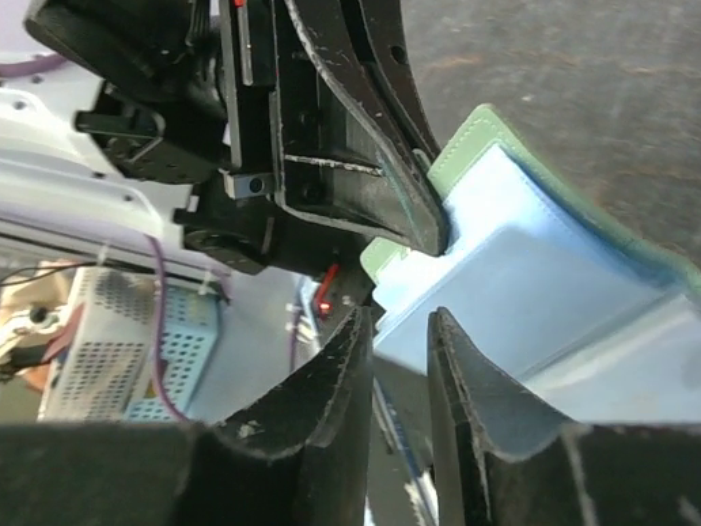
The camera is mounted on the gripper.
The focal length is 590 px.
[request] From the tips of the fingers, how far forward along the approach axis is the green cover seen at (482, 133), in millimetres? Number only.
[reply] 54
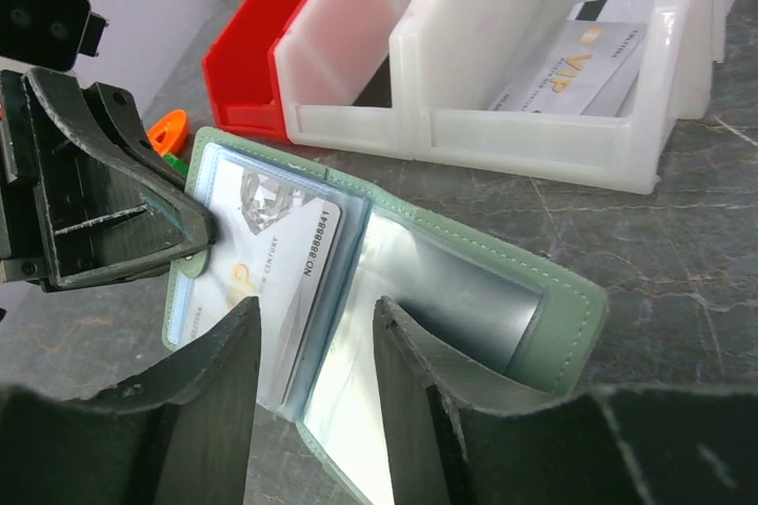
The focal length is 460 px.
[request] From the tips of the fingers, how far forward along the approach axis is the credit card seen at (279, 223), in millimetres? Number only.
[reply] 32
